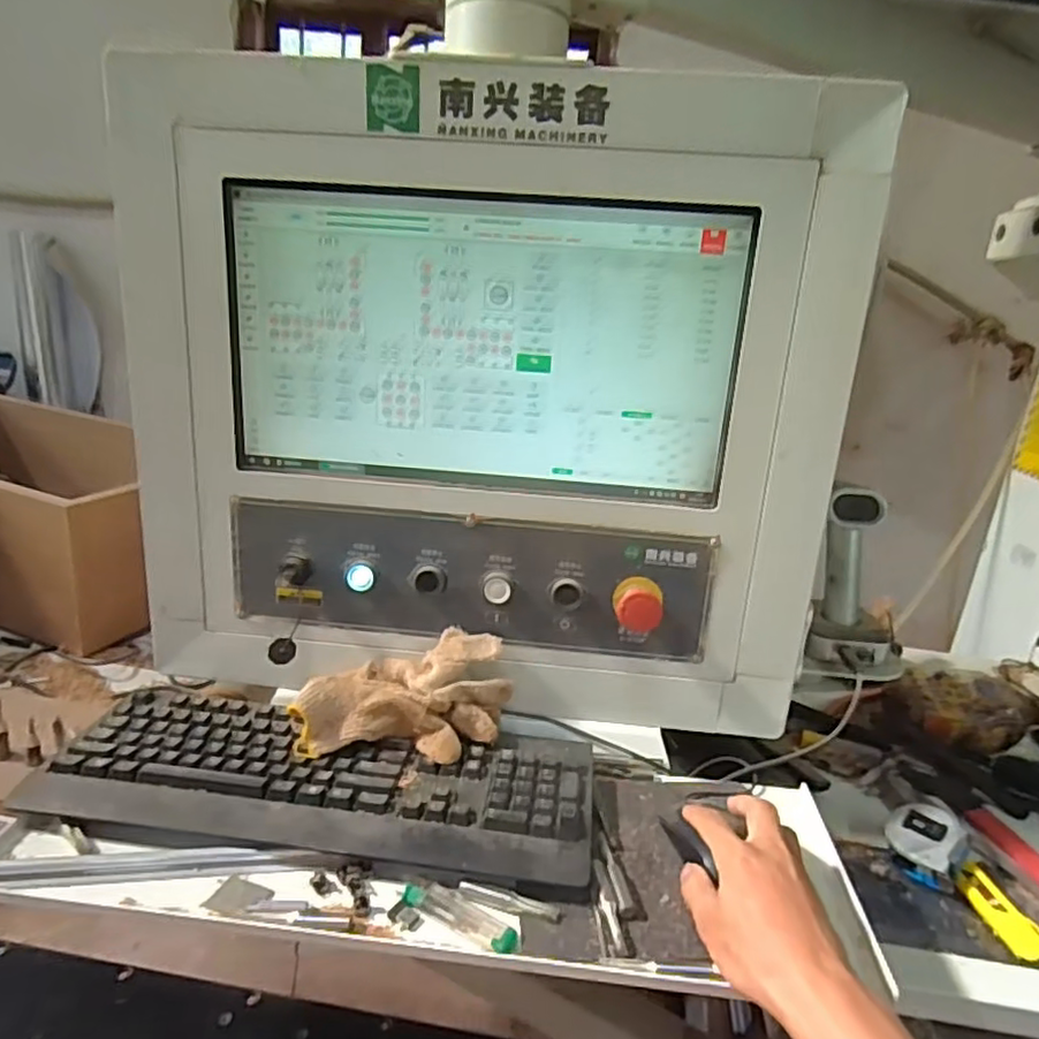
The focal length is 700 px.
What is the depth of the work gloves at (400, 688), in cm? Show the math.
Edge pixels: (300, 757), (509, 681)
Real span ≈ 20.2 cm
Span in the image = √((509 - 300)² + (757 - 681)²) = 222 px
Distance from the camera = focal length × real span / span in the image = 700 × 20.2 / 222 = 63.7 cm
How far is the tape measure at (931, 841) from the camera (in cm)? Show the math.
Edge pixels: (935, 802), (935, 890)
Real span ≈ 8.6 cm
Span in the image = 890 - 802 = 88 px
Distance from the camera = focal length × real span / span in the image = 700 × 8.6 / 88 = 68.4 cm
